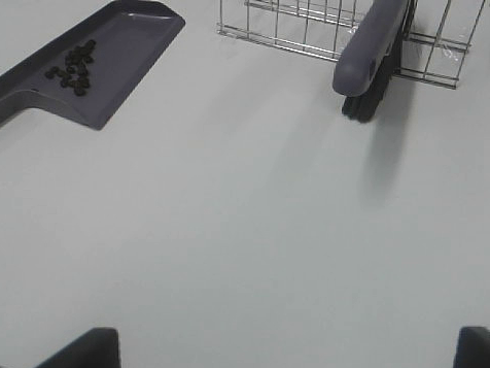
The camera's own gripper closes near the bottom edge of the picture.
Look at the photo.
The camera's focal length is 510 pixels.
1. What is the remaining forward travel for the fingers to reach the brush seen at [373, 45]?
340 millimeters
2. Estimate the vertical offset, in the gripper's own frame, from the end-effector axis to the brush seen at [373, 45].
62 millimeters up
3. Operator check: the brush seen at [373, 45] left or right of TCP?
Right
